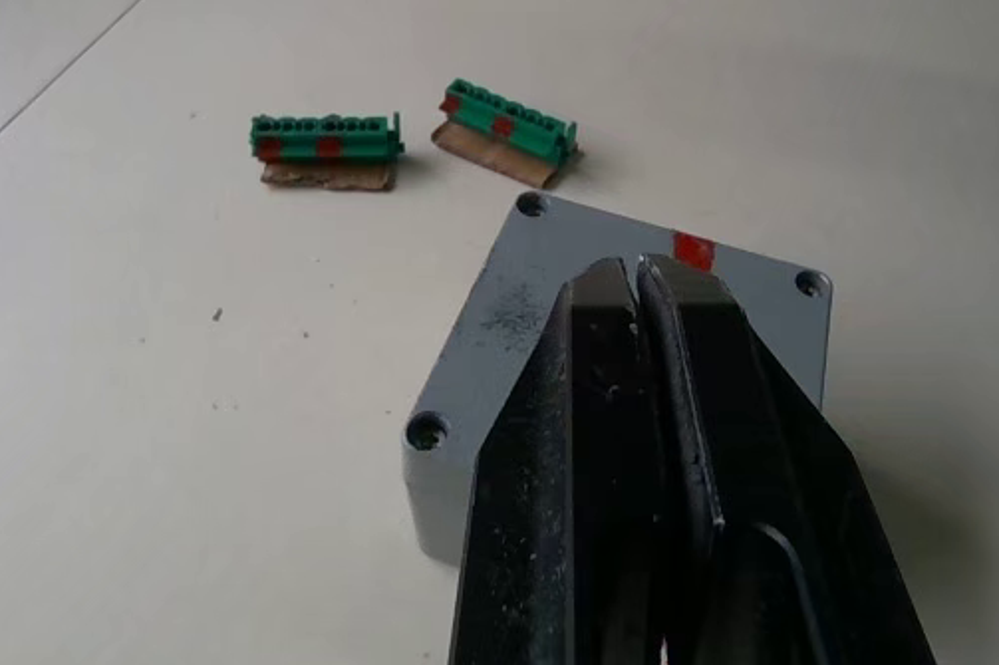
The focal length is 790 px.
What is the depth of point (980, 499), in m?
0.208
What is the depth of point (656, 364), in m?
0.074
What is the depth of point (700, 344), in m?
0.071
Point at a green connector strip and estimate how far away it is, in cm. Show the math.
Location: (471, 106)
Opposite edges: (445, 97), (574, 148)
Size in pixels = √((574 − 445)² + (148 − 97)²) = 139 px
Actual size ≈ 4.8 cm
Depth = focal length × actual size ÷ size in pixels = 790 × 4.8 ÷ 139 = 27.3 cm
